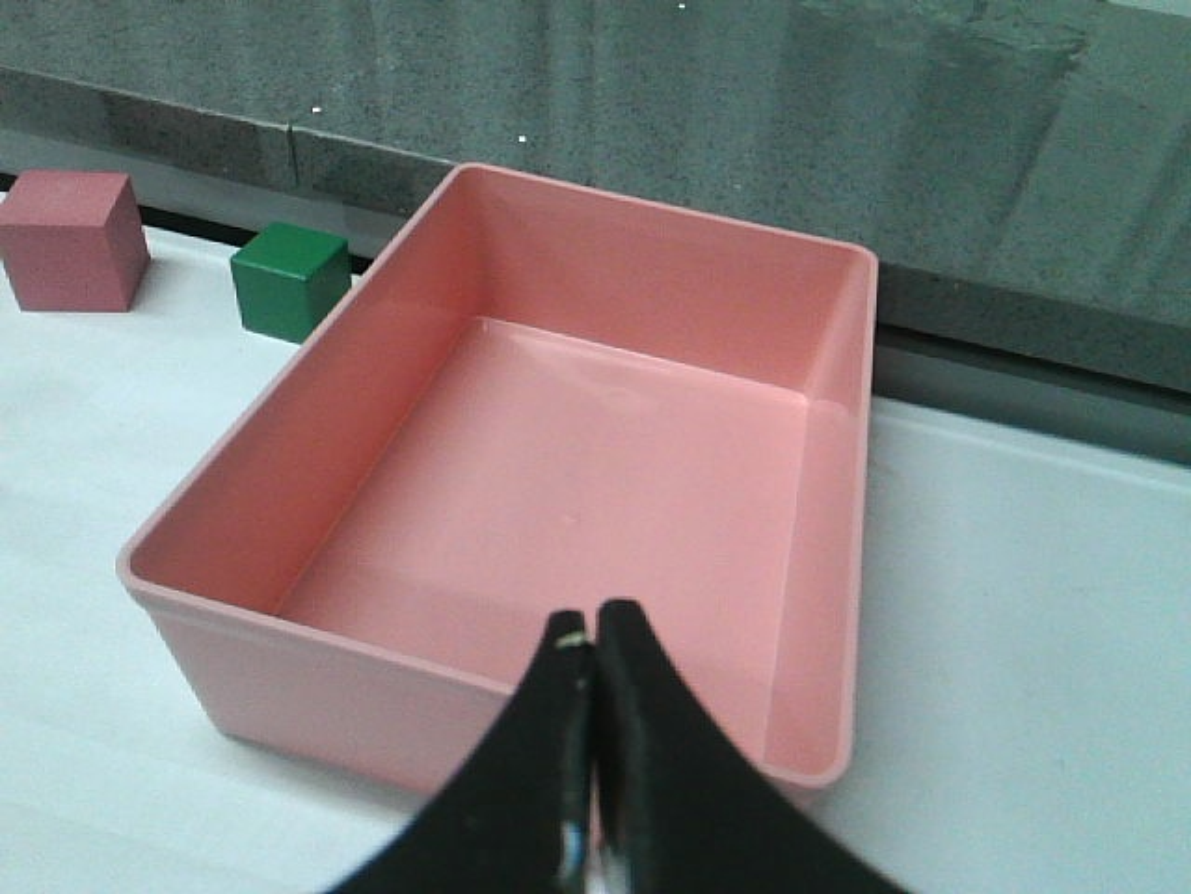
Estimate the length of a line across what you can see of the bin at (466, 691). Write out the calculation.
Physical span ~ 25.3 cm
Edge pixels: (197, 465), (864, 499)
Span in the image = sqrt((864 - 197)**2 + (499 - 465)**2) = 668 px
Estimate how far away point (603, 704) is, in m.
0.091
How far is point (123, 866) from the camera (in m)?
0.326
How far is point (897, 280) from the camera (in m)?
0.514
